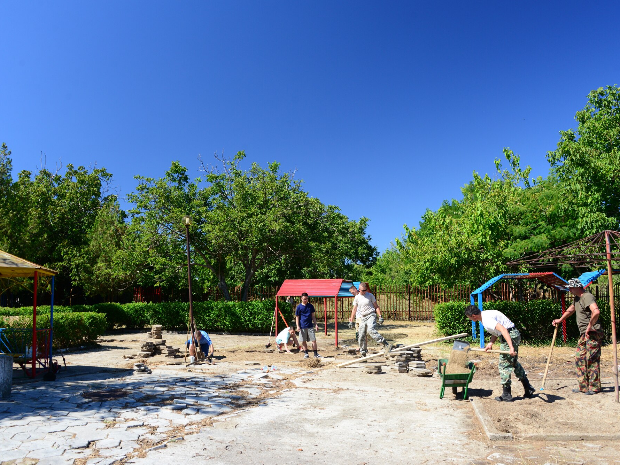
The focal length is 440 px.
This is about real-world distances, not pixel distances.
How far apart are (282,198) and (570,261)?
14.4m

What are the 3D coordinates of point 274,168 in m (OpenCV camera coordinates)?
(-1.78, -3.19, 22.02)

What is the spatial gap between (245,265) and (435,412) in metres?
16.1

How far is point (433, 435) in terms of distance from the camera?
5579 mm

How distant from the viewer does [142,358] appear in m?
12.5

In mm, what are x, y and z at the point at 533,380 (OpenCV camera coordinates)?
(4544, 3016, 8862)

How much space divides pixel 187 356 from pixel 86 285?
581 inches

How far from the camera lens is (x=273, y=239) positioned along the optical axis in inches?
788

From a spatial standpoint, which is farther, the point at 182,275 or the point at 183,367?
the point at 182,275

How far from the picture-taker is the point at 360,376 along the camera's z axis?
391 inches

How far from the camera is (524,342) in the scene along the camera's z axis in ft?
50.5

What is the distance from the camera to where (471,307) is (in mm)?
6794

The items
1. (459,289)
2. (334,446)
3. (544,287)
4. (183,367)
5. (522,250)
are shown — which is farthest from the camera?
(459,289)

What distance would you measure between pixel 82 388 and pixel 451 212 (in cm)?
3291

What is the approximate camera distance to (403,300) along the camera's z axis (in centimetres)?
2800

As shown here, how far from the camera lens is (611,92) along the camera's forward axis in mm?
16930

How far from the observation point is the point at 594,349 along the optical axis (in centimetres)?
721

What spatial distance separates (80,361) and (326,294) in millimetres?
7748

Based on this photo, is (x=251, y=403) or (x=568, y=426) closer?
(x=568, y=426)

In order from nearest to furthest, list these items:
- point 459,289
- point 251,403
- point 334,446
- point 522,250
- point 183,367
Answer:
point 334,446 < point 251,403 < point 183,367 < point 522,250 < point 459,289

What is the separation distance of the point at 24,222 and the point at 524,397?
22.0 metres

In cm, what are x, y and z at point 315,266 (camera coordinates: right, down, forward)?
(30, 192, 2436)

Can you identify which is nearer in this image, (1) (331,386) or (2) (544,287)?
(1) (331,386)
